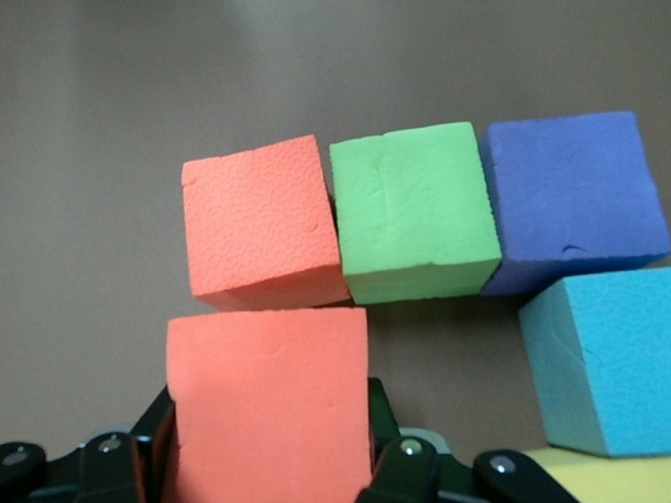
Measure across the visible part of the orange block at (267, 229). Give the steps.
True span: about 5.9 cm
Opposite edges: (187, 247), (332, 216)
Apparent span = sqrt((332 - 187)^2 + (247 - 216)^2) = 148 px
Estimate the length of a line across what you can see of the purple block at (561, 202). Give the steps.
True span: about 6.0 cm
Opposite edges: (494, 209), (656, 194)
Apparent span = sqrt((656 - 494)^2 + (209 - 194)^2) = 163 px
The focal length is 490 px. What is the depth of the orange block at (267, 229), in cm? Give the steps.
Distance = focal length * true span / apparent span = 490 * 5.9 / 148 = 19.5 cm
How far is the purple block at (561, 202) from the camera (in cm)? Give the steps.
Distance = focal length * true span / apparent span = 490 * 6.0 / 163 = 18.0 cm
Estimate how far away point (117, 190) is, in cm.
28.2
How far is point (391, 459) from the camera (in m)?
0.110
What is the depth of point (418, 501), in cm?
8.9
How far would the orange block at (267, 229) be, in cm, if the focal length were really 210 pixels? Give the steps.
Distance = focal length * true span / apparent span = 210 * 5.9 / 148 = 8.4 cm
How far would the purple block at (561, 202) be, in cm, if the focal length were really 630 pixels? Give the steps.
Distance = focal length * true span / apparent span = 630 * 6.0 / 163 = 23.2 cm
